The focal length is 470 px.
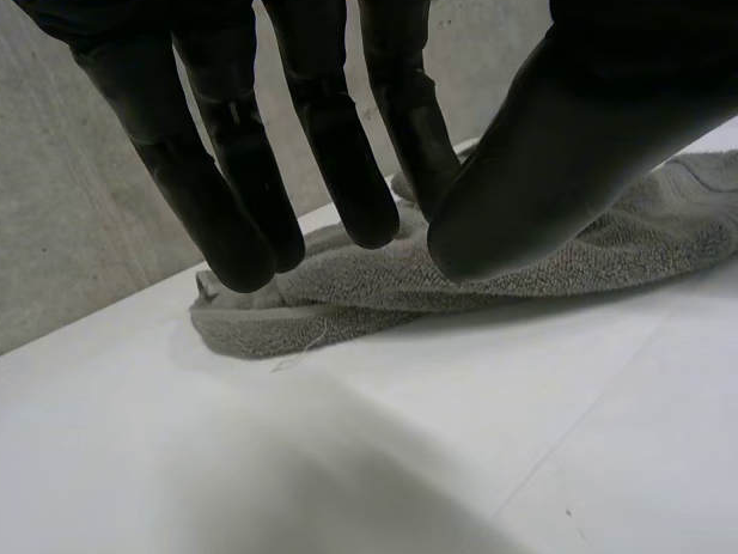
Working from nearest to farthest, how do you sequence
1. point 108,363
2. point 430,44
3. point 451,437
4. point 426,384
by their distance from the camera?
point 451,437 < point 426,384 < point 108,363 < point 430,44

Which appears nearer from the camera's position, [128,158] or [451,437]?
[451,437]

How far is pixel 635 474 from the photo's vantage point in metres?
0.167

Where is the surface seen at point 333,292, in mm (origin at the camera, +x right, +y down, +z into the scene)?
(-24, 10, 314)

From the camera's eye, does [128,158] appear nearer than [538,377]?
No

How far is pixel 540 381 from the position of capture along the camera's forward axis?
0.229m

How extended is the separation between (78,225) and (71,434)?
311 millimetres

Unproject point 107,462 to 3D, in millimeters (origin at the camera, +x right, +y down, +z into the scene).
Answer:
(-159, 113, 283)

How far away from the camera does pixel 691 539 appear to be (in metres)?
0.141

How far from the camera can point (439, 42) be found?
84.3 cm

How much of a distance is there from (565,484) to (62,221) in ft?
1.898

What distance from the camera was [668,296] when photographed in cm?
26.5

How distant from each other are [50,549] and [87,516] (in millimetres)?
19

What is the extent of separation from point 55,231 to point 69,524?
401 millimetres

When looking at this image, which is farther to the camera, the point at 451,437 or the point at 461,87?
the point at 461,87

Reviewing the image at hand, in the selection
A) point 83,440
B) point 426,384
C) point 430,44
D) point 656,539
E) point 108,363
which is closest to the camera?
point 656,539

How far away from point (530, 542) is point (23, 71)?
62.2cm

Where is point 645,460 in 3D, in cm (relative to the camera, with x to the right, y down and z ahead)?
(10.3, 6.8, 17.1)

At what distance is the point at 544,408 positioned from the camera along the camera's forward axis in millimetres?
211

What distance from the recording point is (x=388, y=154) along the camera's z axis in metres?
0.812

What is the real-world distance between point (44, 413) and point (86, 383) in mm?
36

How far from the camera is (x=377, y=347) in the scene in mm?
302

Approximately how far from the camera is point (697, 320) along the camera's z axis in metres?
0.238
